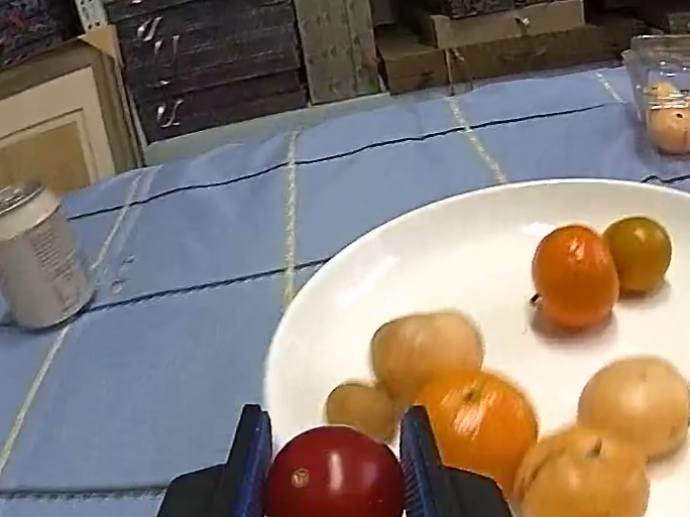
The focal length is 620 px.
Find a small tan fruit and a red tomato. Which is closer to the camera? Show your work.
Small tan fruit: pixel (414, 347), depth: about 23.3 cm
Red tomato: pixel (335, 488), depth: about 10.3 cm
Depths: 10.3 < 23.3
Answer: red tomato
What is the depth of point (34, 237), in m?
0.363
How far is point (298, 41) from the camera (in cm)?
128.7
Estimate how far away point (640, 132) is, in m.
0.457
